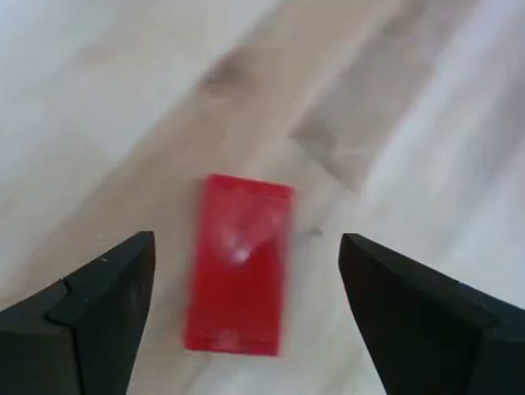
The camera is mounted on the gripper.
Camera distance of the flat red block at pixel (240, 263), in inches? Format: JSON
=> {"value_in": 5.8}
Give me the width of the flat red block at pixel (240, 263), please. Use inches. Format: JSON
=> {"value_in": 1.4}
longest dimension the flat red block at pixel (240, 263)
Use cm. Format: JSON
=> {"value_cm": 6.6}
